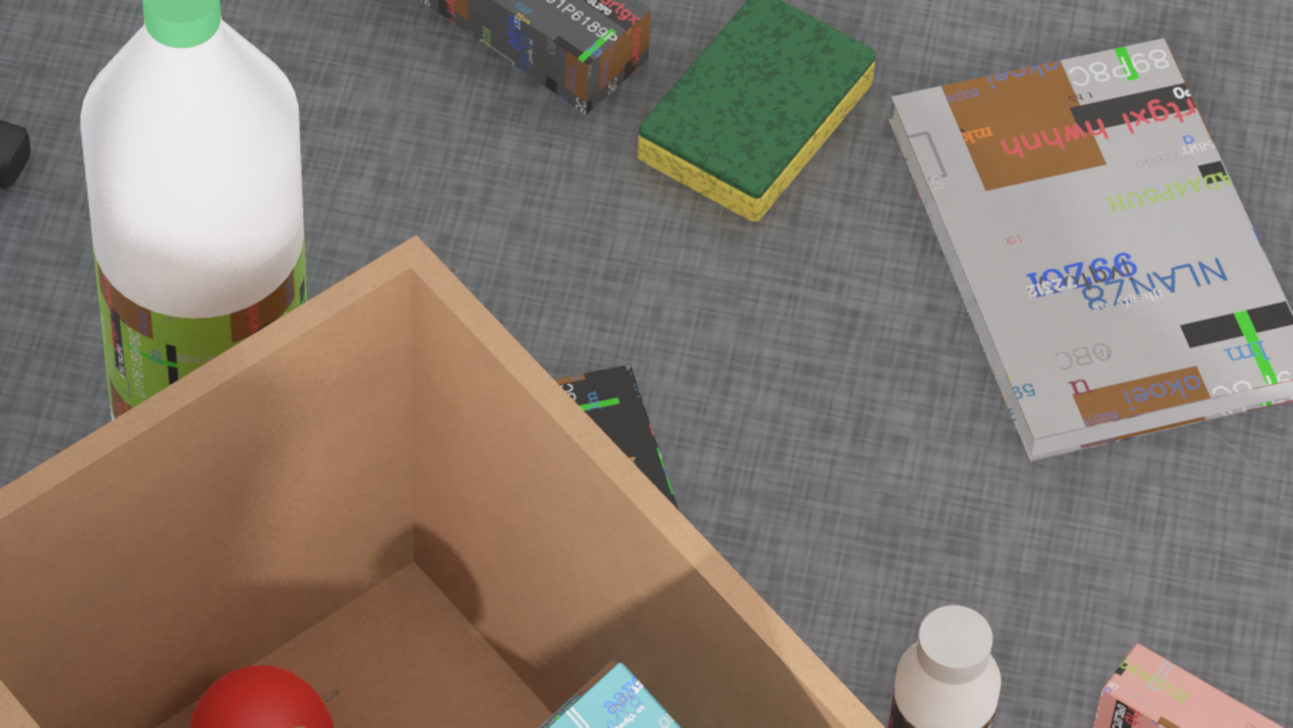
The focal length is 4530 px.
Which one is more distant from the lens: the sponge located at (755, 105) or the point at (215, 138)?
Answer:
The sponge located at (755, 105)
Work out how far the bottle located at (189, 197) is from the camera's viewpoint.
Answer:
About 5.9 feet
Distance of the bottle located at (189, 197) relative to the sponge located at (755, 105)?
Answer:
About 1.3 feet
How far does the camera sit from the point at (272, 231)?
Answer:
About 6.1 feet
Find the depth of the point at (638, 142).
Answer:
About 6.9 feet
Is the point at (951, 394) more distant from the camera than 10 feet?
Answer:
No
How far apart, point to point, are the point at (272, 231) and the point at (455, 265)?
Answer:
About 0.8 feet
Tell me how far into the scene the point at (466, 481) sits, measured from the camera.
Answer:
About 6.2 feet
